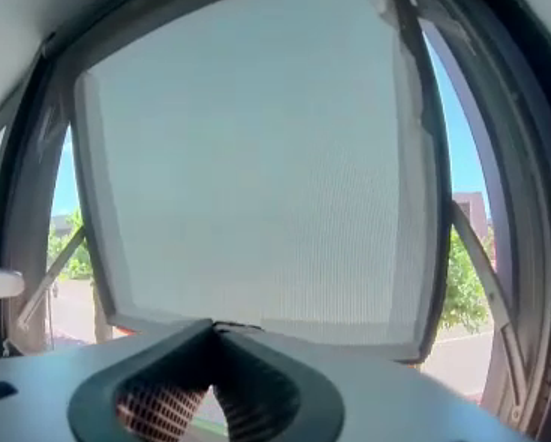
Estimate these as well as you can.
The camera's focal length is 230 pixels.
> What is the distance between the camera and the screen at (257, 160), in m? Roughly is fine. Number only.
0.41
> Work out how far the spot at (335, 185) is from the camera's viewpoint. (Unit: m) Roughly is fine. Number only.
0.40
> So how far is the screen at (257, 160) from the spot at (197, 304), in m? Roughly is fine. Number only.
0.35
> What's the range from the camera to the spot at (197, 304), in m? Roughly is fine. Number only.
0.49
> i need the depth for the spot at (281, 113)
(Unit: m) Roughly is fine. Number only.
0.39
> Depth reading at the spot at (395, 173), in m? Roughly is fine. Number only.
0.38
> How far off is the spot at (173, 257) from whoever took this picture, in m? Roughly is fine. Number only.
0.48
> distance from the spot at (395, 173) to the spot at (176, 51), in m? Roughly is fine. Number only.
0.50
